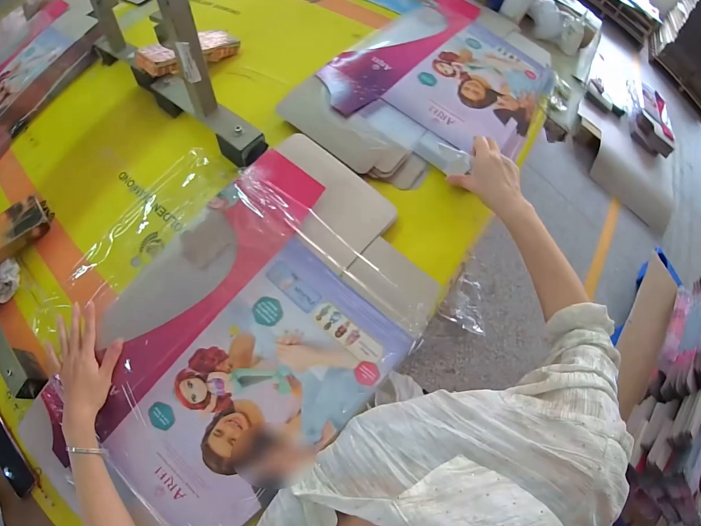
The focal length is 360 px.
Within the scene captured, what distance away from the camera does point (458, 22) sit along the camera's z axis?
65.7 cm

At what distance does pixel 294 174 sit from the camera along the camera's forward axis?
1.555 feet

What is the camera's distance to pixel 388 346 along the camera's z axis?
41.8 centimetres

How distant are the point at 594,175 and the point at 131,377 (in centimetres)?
201.5

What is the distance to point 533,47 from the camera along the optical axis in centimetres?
67.1

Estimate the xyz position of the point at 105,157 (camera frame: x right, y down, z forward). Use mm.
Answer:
(-445, -195, 527)

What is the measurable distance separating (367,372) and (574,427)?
248mm

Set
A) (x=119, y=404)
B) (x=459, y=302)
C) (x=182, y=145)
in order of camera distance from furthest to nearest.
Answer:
(x=459, y=302) → (x=182, y=145) → (x=119, y=404)

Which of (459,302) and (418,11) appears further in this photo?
(459,302)

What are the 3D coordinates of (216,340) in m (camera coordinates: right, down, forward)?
(-0.157, 0.093, 0.398)

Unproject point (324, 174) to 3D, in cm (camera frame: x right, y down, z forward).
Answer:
(-3.5, -12.1, 48.7)

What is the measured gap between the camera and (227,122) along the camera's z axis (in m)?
0.499

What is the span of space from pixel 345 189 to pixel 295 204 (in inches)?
2.88

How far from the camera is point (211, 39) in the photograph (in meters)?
0.583

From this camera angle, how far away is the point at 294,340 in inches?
16.23

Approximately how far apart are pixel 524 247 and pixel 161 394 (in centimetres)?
48.6

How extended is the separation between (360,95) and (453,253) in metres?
0.304

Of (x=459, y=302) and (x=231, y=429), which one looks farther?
(x=459, y=302)

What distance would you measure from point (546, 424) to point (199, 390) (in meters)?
0.363

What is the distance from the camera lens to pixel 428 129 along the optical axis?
1.820 ft

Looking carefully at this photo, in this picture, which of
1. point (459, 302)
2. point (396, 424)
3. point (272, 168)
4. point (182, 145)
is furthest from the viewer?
point (459, 302)

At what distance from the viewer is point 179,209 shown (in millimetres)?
502
